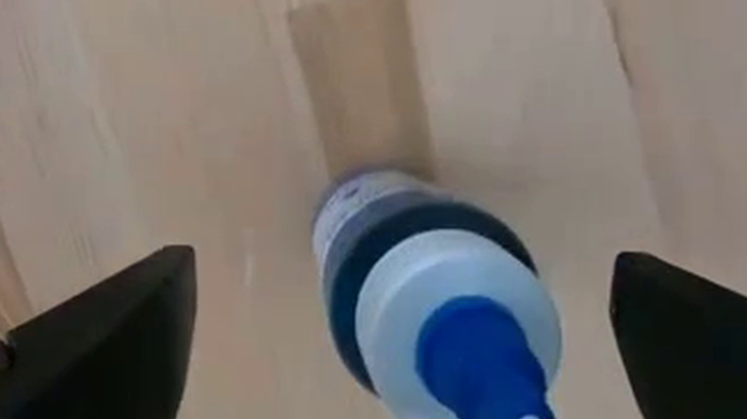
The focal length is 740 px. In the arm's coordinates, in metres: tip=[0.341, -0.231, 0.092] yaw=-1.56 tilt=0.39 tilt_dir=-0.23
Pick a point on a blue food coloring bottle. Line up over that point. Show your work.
Blue food coloring bottle: at (431, 323)
Going straight down, the gripper lands at: (420, 289)
Gap right in the image ≈ 0.000 m
Gap up in the image ≈ -0.002 m
Image right, in the arm's axes = (cos(yaw), sin(yaw)) = (cos(-1.56), sin(-1.56)) = (0.011, -1.000)
Image up, in the arm's axes = (-sin(yaw), cos(yaw)) = (1.000, 0.011)
Move = gap right * image right + gap up * image up = 0.000 * (0.011, -1.000) + (-0.002) * (1.000, 0.011) = (-0.002, 0.000) m
New position = tip + move = (0.341, -0.231) + (-0.002, 0.000) = (0.339, -0.231) m
Length of the move = sqrt((-0.002)^2 + 0.000^2) = 0.002 m
Lined up already (within 0.02 m)? 0.002 < 0.02, so yes
